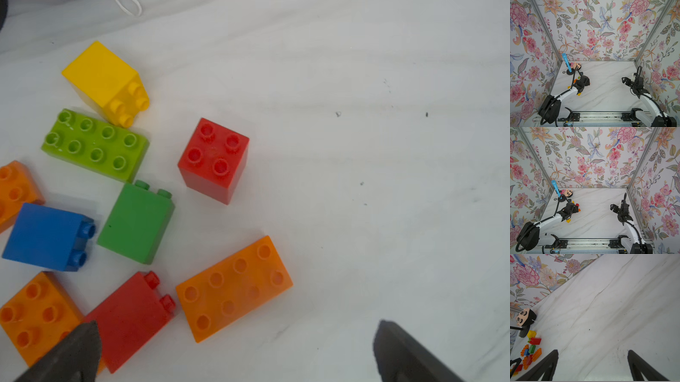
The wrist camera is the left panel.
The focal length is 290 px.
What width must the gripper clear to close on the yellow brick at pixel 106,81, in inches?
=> Roughly 1.3 inches
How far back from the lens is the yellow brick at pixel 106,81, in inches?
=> Roughly 7.2 inches
